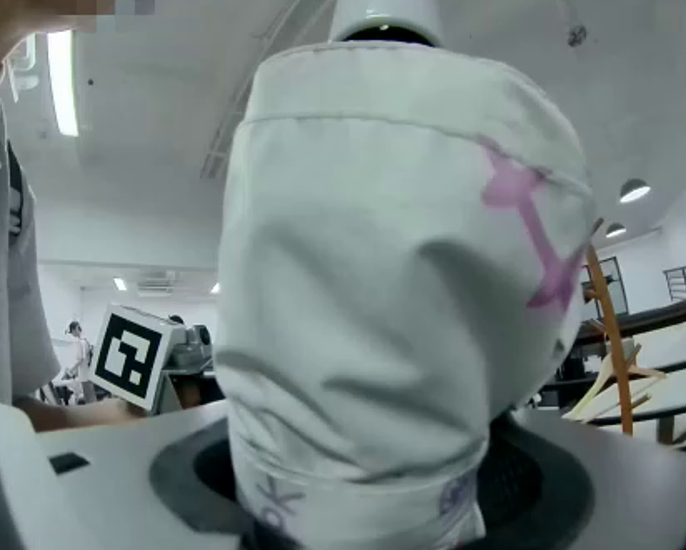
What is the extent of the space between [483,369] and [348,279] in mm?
42

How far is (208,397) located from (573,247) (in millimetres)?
278

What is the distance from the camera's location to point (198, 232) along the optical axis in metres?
3.287

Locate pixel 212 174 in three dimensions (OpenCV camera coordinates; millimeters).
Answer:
(-1832, -1387, 3188)

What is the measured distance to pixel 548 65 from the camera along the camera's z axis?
5.906 ft

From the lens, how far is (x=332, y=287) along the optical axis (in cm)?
5.4

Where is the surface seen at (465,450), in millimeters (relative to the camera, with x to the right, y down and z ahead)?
(33, 49, 56)

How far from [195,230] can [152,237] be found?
0.589 m

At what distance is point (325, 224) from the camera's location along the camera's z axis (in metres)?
0.052

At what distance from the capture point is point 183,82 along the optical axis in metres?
1.851

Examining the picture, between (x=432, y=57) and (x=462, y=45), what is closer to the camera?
(x=432, y=57)

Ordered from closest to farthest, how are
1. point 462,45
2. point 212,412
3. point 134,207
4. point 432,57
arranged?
point 432,57
point 212,412
point 462,45
point 134,207

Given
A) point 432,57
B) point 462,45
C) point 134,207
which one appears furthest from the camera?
point 134,207

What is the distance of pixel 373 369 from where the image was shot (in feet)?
0.168

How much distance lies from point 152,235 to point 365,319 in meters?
3.866

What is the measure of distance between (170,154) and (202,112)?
0.870m

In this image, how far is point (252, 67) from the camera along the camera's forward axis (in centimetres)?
182.4

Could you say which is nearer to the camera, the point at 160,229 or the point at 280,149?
the point at 280,149

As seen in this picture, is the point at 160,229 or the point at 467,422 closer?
the point at 467,422

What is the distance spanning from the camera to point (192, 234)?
3.240 metres

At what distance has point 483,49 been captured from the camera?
183.3 cm

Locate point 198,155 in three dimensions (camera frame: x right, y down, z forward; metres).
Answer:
(-1.852, -1.499, 2.827)
